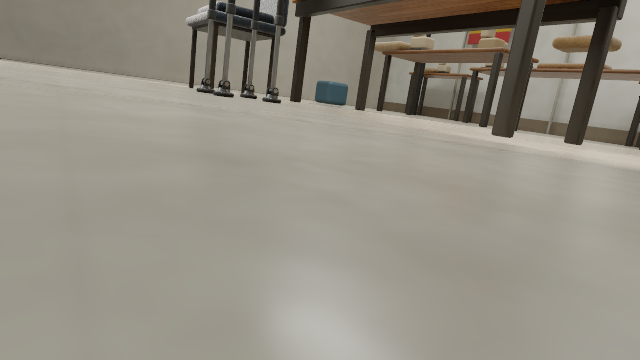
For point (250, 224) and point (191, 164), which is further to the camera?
point (191, 164)

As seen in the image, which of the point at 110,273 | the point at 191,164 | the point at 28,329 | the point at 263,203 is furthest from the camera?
the point at 191,164

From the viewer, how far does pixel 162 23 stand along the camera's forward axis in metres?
5.480

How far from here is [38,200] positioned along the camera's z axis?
150 mm

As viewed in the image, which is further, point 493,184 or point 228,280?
point 493,184

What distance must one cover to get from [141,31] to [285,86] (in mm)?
2401

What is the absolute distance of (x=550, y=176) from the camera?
18.19 inches

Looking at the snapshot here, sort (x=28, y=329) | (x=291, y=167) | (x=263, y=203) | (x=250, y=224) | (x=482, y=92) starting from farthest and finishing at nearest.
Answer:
1. (x=482, y=92)
2. (x=291, y=167)
3. (x=263, y=203)
4. (x=250, y=224)
5. (x=28, y=329)

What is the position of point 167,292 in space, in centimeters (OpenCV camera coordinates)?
(-3.9, 2.9, 9.8)

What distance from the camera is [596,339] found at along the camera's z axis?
104 millimetres

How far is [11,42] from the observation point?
4.638 meters

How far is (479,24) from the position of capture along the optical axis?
246.3 cm

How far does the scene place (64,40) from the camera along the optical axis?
491.4 cm

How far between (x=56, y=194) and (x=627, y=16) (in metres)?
6.274

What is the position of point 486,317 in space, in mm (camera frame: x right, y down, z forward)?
(47, 39, 108)

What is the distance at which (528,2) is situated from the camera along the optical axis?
1508 millimetres

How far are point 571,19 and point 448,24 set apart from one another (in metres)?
0.803

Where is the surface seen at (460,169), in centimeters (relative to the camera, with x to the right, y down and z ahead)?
(15.1, -1.1, 41.2)

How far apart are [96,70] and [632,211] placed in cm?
606.2

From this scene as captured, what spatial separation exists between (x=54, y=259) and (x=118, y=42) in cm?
609.8

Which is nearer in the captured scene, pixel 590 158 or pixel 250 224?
pixel 250 224

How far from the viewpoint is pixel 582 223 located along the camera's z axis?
0.239m

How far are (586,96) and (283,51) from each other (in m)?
5.377
